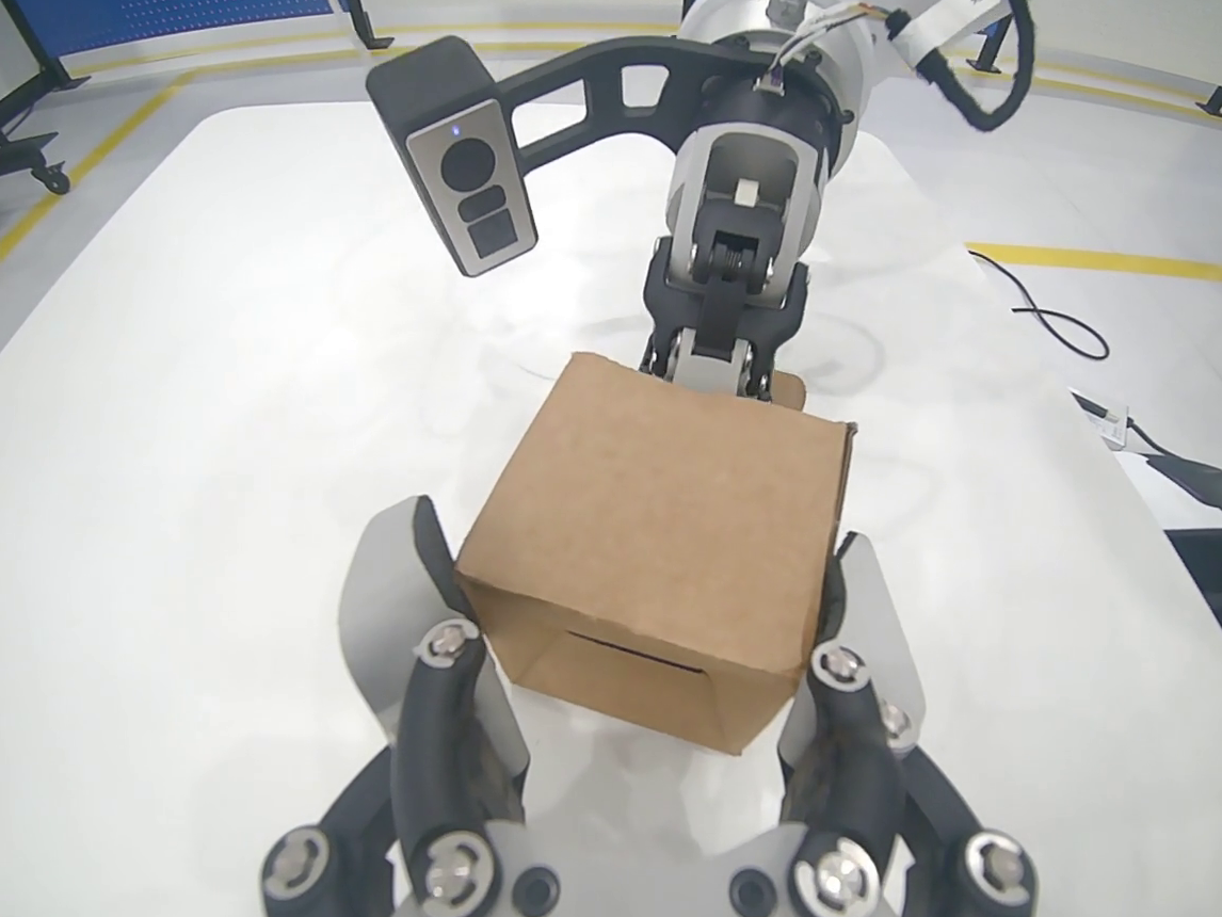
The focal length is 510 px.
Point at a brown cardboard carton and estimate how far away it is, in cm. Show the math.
Pixel: (644, 554)
Edge pixels: (488, 498), (819, 598)
Apparent size = sqrt((819 - 488)^2 + (598 - 498)^2) = 346 px
True size: about 7.6 cm
Depth = focal length * true size / apparent size = 510 * 7.6 / 346 = 11.2 cm
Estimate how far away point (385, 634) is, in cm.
9.3
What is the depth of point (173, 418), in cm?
22.6
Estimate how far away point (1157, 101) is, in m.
2.35
